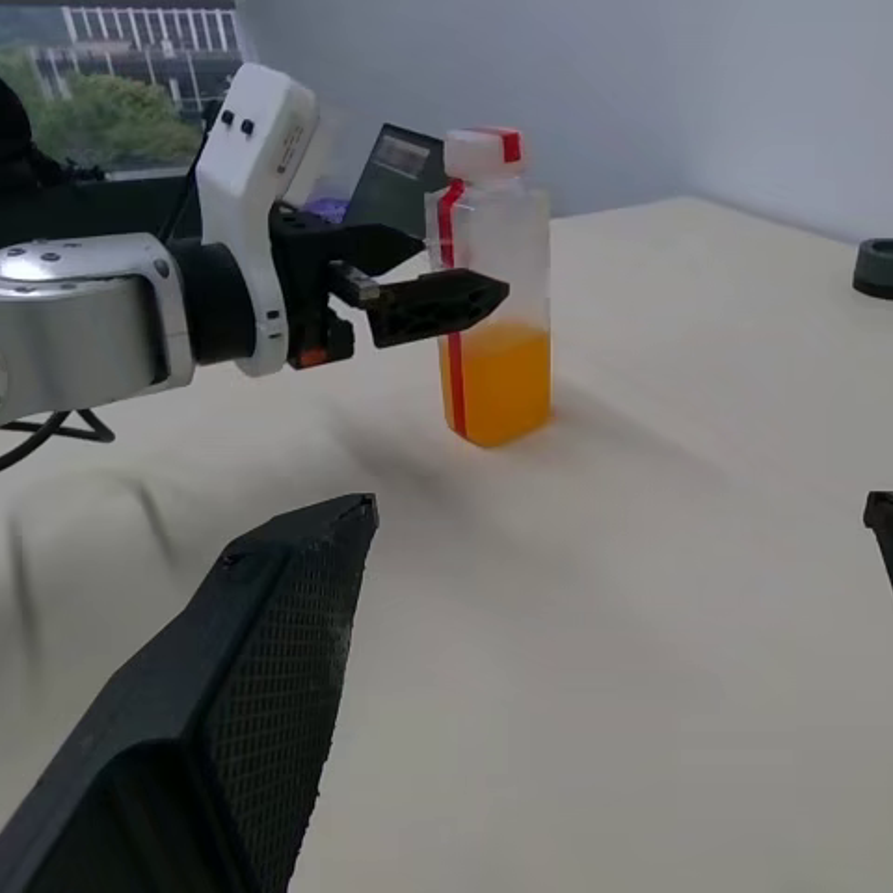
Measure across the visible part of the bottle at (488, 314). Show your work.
Actual size ≈ 15.7 cm
Edge pixels: (485, 129), (491, 445)
Size in pixels = √((491 - 485)² + (445 - 129)²) = 316 px
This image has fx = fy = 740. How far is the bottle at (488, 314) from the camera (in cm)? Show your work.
Depth = focal length × actual size / size in pixels = 740 × 15.7 / 316 = 36.8 cm
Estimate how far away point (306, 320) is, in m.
0.312
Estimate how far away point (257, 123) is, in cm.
26.9
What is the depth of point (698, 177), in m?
0.825
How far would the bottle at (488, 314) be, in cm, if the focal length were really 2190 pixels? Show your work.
Depth = focal length × actual size / size in pixels = 2190 × 15.7 / 316 = 108.8 cm
